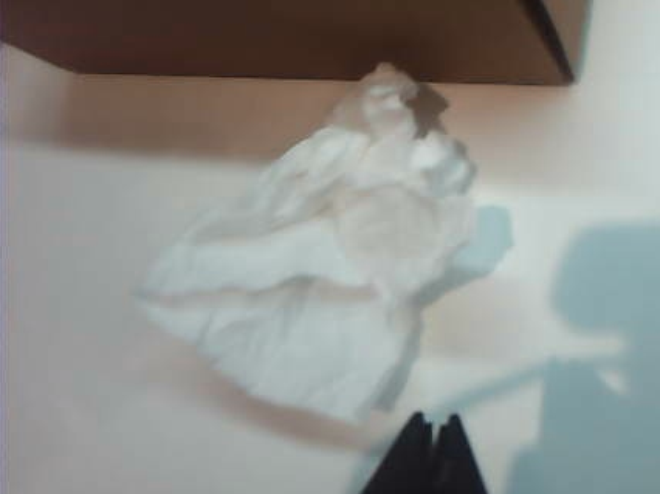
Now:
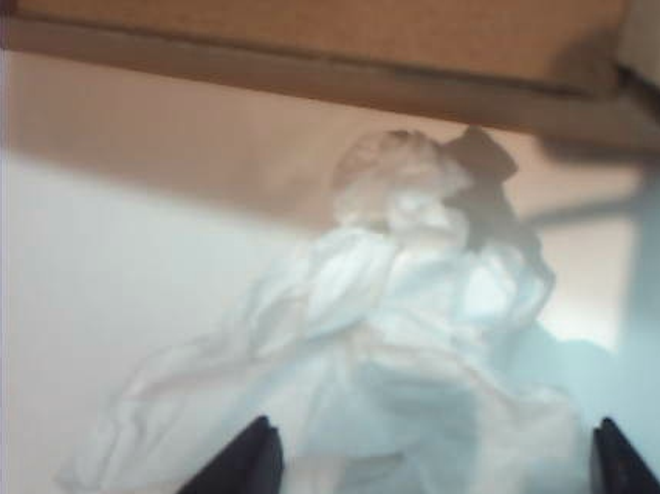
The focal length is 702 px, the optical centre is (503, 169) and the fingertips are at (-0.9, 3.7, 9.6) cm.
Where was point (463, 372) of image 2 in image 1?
[405, 194]
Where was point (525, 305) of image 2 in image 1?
[454, 175]
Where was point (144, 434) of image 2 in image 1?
[193, 266]
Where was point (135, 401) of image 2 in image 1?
[187, 245]
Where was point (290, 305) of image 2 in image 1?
[297, 179]
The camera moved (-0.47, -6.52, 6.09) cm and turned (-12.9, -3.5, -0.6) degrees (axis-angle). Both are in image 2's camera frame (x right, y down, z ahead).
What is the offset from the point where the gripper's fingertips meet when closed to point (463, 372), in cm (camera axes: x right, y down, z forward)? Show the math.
In image 1: (405, 194)
Lens distortion: small
With the camera's turn undone = (405, 194) rotated by (12.9, 3.5, 0.6) degrees = (448, 34)
Disparity in y = 34 - 372 = -338 px
Pixels from centre = 34 - 169 = -135 px
Depth = (focal length * move down - pixels from centre * move ahead) / disparity = (702 * (-6.52) - (-135) * 6.09) / (-338) = (-4577.04 - (-822.15)) / (-338) = -3754.89 / (-338) = 11.1 cm
Right of the camera = (x - centre x) * depth / focal length = (463 - 503) * 11.1 / 702 = -0.6 cm
Down from the camera = (y - centre y) * depth / focal length = (372 - 169) * 11.1 / 702 = 3.2 cm
From the fingertips = (right, down, depth) - fingertips = (-0.6, 3.2, 11.1) - (-0.9, 3.7, 9.6) = (0.3, -0.5, 1.5) cm
Is that point where the fingertips would close? no
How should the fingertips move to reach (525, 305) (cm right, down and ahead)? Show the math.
In image 1: (454, 175)
Lens distortion: small
With the camera's turn undone = (454, 175) rotated by (12.9, 3.5, 0.6) degrees = (497, 14)
Disparity in y = 14 - 305 = -291 px
Pixels from centre = 14 - 169 = -155 px
Depth = (focal length * move down - pixels from centre * move ahead) / disparity = (702 * (-6.52) - (-155) * 6.09) / (-291) = (-4577.04 - (-943.95)) / (-291) = -3633.09 / (-291) = 12.5 cm
Right of the camera = (x - centre x) * depth / focal length = (525 - 503) * 12.5 / 702 = 0.4 cm
Down from the camera = (y - centre y) * depth / focal length = (305 - 169) * 12.5 / 702 = 2.4 cm
From the fingertips = (right, down, depth) - fingertips = (0.4, 2.4, 12.5) - (-0.9, 3.7, 9.6) = (1.3, -1.3, 2.9) cm
Is that point where the fingertips would close? no
